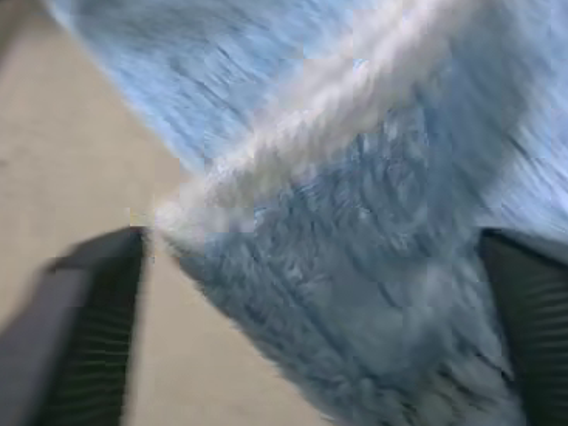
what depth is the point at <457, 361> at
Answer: Its depth is about 10.0 cm.
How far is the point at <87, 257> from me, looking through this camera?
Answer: Depth: 8.3 cm.
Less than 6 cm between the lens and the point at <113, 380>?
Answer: no
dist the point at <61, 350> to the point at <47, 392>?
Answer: Best guess: 0.5 cm.
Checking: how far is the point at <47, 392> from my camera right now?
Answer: It's about 6.1 cm away.
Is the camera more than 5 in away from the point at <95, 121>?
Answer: yes
